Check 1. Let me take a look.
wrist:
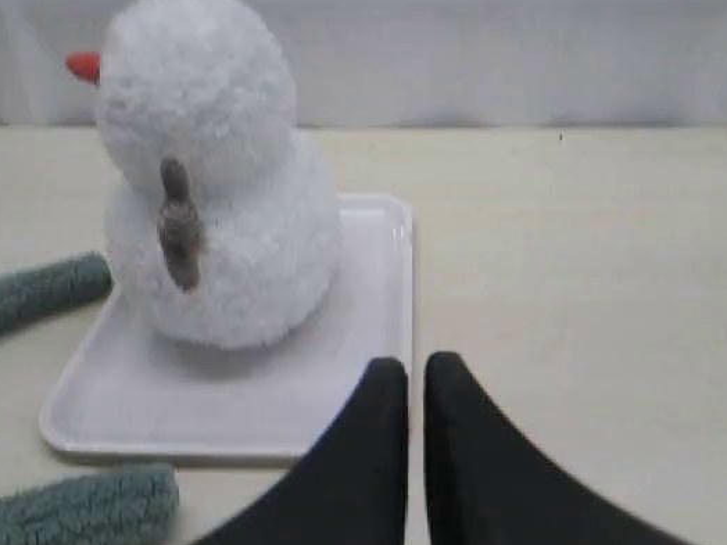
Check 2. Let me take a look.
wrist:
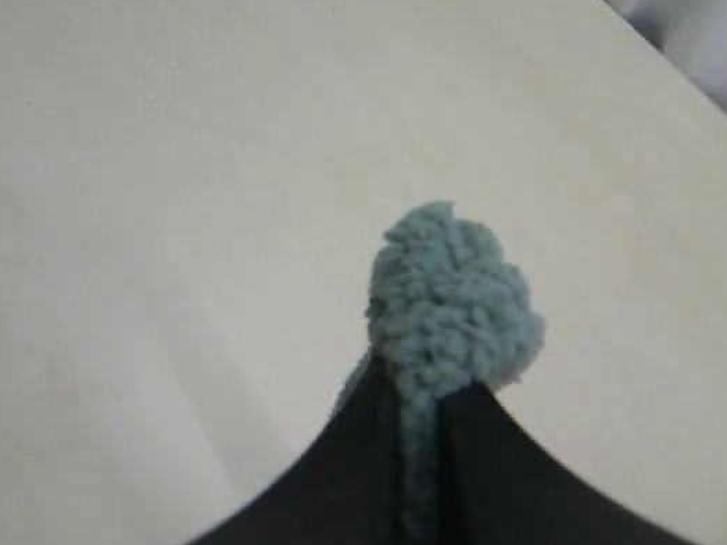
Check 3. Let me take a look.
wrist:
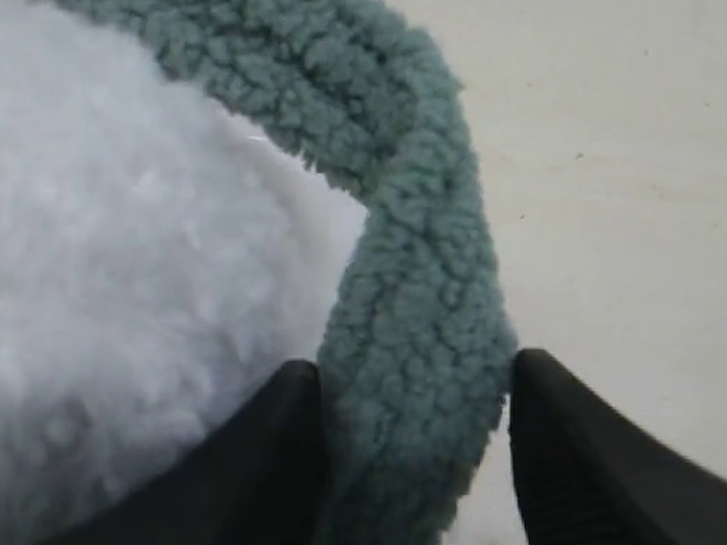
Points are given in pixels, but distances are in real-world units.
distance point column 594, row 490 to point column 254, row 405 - 4.7 centimetres
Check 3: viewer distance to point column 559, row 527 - 9.3 centimetres
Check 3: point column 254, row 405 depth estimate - 9.8 centimetres
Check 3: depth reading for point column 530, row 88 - 32.0 centimetres
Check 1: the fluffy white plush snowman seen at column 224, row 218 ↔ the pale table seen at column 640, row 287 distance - 28.7 centimetres
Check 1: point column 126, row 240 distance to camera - 35.0 centimetres
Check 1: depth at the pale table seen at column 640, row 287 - 46.2 centimetres
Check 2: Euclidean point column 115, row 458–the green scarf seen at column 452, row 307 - 30.4 centimetres
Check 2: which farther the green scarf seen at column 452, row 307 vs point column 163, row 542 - point column 163, row 542
